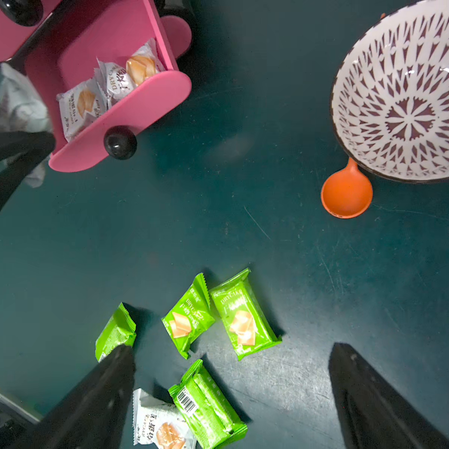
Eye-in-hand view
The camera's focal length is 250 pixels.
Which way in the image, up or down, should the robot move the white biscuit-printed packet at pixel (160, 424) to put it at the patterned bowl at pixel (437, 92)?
Up.
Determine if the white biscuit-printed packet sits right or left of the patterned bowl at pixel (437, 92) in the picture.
Left.
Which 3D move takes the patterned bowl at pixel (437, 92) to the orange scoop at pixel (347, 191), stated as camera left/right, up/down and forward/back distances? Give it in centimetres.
Left: 5.3 cm, then down: 6.8 cm, then forward: 3.5 cm.
